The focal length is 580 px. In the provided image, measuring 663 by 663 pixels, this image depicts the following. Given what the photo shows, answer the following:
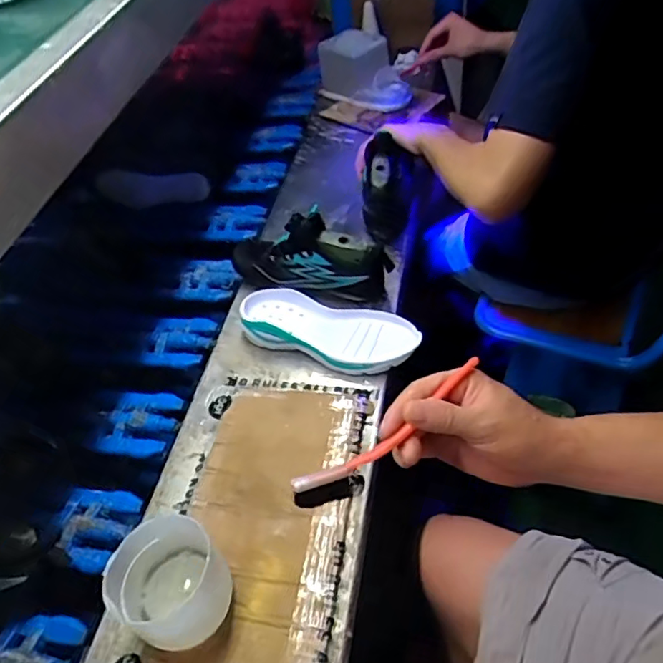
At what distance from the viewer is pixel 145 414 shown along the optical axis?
73.6 centimetres

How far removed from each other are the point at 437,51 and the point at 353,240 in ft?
1.893

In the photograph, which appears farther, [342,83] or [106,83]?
[342,83]

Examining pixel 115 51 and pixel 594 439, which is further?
pixel 115 51

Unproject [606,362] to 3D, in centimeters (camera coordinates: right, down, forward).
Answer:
(46.1, 5.2, 96.4)

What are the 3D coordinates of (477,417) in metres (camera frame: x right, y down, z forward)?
(0.103, 0.061, 0.407)

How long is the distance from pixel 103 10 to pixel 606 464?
614 millimetres

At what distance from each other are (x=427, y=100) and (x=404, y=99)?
55mm

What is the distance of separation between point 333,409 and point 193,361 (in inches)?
9.27

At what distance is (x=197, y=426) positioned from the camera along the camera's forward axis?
2.237ft

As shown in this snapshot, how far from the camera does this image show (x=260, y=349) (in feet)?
2.453

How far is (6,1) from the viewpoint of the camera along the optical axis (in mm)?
620

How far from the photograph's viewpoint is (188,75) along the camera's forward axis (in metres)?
1.229

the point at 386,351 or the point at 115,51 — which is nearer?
the point at 115,51

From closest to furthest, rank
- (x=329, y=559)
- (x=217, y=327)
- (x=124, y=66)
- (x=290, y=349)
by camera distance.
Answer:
1. (x=329, y=559)
2. (x=124, y=66)
3. (x=290, y=349)
4. (x=217, y=327)

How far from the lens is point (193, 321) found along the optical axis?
0.848m

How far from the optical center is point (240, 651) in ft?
1.677

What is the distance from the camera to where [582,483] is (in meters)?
0.441

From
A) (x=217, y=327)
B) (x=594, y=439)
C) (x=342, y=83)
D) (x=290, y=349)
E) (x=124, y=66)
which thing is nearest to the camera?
(x=594, y=439)

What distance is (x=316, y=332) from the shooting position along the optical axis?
740mm

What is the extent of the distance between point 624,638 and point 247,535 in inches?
14.66

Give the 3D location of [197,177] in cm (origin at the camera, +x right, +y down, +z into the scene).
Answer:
(-23.2, -26.6, 99.7)

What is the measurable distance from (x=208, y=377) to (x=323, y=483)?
0.379 meters
